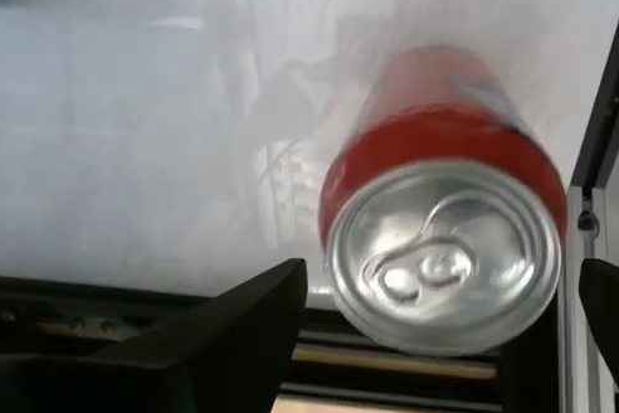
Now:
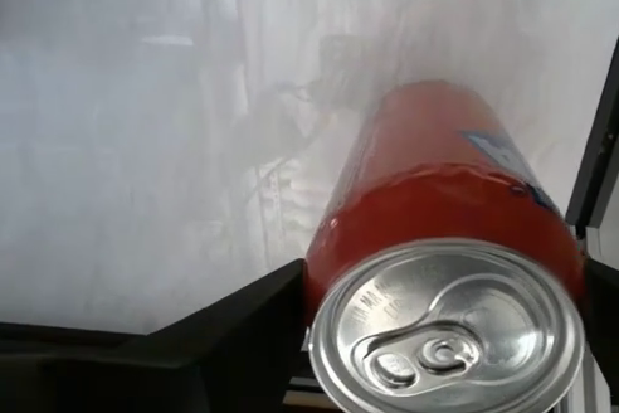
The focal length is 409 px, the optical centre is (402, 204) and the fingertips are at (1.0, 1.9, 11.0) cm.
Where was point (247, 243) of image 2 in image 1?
[260, 226]
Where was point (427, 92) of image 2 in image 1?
[430, 52]
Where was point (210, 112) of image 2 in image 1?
[224, 93]
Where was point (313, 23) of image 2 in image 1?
out of view
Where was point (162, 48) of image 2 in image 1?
[176, 31]
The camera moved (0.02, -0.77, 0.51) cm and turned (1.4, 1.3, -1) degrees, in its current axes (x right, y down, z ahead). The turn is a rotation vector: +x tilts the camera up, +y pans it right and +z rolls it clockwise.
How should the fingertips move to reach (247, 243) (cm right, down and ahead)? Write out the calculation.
Same point in image 1: (260, 226)
Lens distortion: small
With the camera's turn undone = (260, 226) rotated by (-1.4, -1.3, 1) degrees = (249, 234)
Shift in y = 234 − 243 = -9 px, too small to triangulate
Depth by eye ≈ 22.6 cm
Right of the camera = (x − centre x) × depth ÷ focal length = (247 − 402) × 22.6 ÷ 409 = -8.6 cm
Down from the camera = (y − centre y) × depth ÷ focal length = (243 − 204) × 22.6 ÷ 409 = 2.2 cm
From the fingertips = (right, down, depth) − fingertips = (-8.6, 2.2, 22.6) − (1.0, 1.9, 11.0) = (-9.6, 0.3, 11.6) cm
Between the fingers? no
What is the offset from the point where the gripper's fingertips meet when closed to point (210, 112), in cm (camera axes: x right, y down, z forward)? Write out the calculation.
Same point in image 1: (224, 93)
Lens distortion: small
With the camera's turn undone = (224, 93) rotated by (-1.4, -1.3, 1) degrees = (216, 99)
Shift in y = 99 − 112 = -13 px
Pixels from centre = 99 − 204 = -105 px
Depth = (focal length × move down − pixels from centre × move ahead) ÷ shift = (409 × (-0.77) − (-105) × 0.51) ÷ (-13) = (-314.93 − (-53.55)) ÷ (-13) = -261.38 ÷ (-13) = 20.1 cm
Right of the camera = (x − centre x) × depth ÷ focal length = (210 − 402) × 20.1 ÷ 409 = -9.4 cm
Down from the camera = (y − centre y) × depth ÷ focal length = (112 − 204) × 20.1 ÷ 409 = -4.5 cm
From the fingertips = (right, down, depth) − fingertips = (-9.4, -4.5, 20.1) − (1.0, 1.9, 11.0) = (-10.4, -6.4, 9.1) cm
Between the fingers? no
